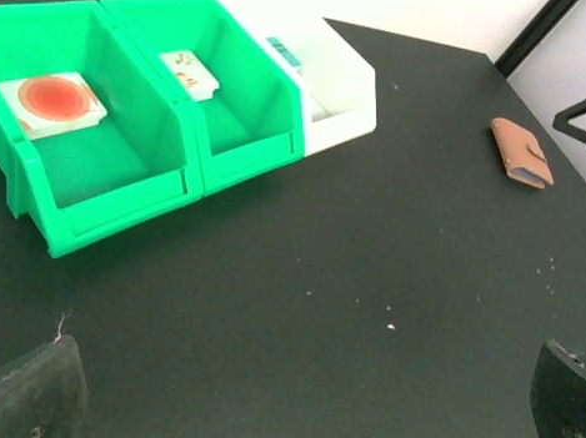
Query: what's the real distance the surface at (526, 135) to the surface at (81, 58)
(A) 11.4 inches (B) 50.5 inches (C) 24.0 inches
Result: C
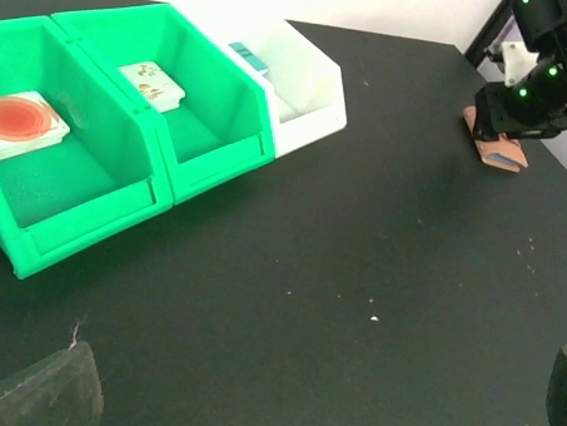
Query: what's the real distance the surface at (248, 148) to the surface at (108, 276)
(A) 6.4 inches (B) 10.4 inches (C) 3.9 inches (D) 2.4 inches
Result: A
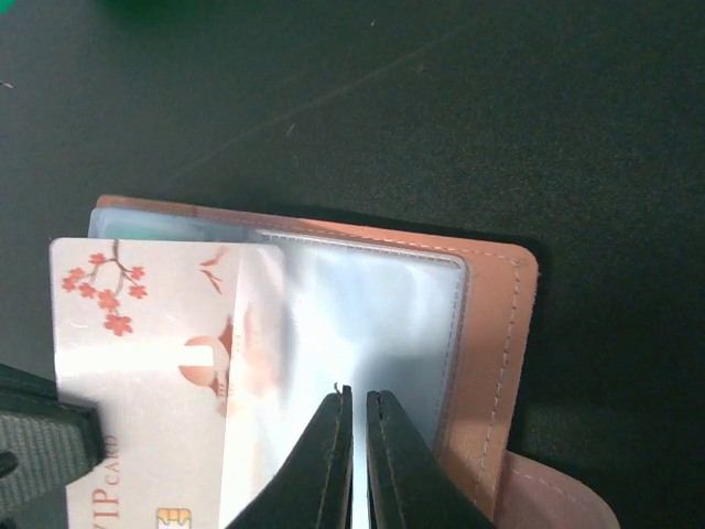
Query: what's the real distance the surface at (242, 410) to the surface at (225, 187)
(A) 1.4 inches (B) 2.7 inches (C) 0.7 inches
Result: B
